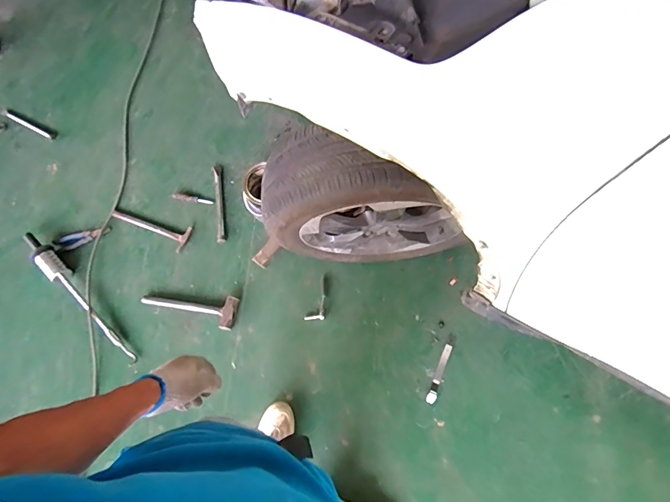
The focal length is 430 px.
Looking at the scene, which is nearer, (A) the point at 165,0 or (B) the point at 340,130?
(B) the point at 340,130

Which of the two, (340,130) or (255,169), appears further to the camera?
(255,169)

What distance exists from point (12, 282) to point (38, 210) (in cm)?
28.6

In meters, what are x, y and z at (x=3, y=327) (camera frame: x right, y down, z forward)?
(-1.080, 0.251, 1.407)

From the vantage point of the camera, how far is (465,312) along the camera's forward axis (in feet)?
4.829

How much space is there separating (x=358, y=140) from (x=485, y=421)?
3.320ft

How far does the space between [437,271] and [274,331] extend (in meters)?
0.610

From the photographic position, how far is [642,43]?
52.8 cm

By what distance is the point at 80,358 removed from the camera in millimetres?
1466

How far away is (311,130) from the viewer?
1021 millimetres

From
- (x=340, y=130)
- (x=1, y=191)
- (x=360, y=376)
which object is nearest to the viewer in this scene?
(x=340, y=130)

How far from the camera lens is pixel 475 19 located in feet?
2.086

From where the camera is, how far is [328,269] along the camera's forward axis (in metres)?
1.514

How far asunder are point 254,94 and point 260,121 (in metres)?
0.866

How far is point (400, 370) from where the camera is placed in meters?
1.398

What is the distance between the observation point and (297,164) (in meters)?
1.014

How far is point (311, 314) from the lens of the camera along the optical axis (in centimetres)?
147.0

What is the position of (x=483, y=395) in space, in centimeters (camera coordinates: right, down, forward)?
(47.6, 46.4, 137.7)

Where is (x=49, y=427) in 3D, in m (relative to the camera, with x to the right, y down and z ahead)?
(-0.285, 0.177, 0.431)

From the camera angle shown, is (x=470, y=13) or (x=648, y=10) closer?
(x=648, y=10)

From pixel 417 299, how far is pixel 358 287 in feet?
0.681

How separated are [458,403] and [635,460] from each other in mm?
614

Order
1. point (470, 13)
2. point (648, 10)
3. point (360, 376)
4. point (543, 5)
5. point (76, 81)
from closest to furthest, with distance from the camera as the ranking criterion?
point (648, 10) < point (543, 5) < point (470, 13) < point (360, 376) < point (76, 81)
